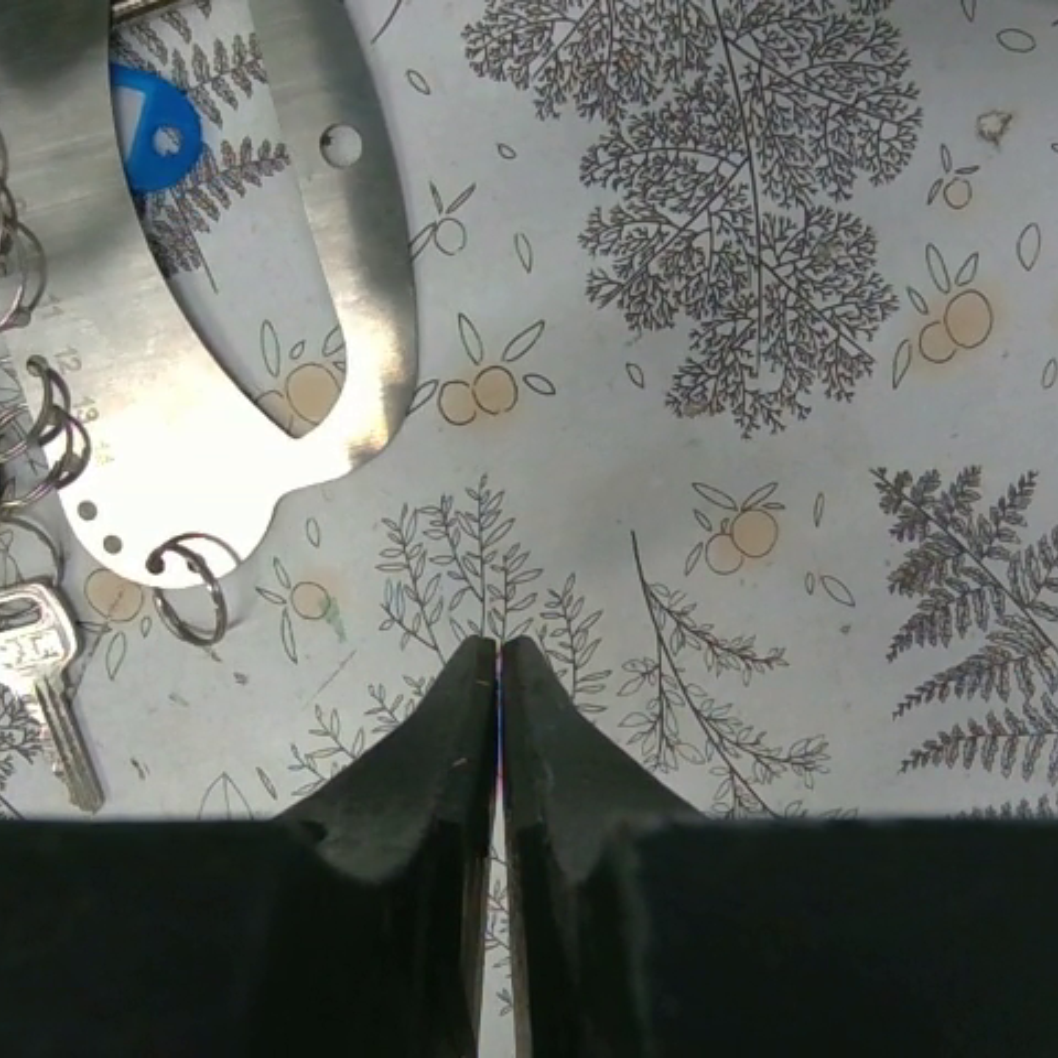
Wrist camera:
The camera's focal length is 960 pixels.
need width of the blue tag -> 1.7 centimetres
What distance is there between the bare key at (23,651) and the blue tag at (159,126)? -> 11.2 centimetres
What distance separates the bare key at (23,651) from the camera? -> 20.4 centimetres
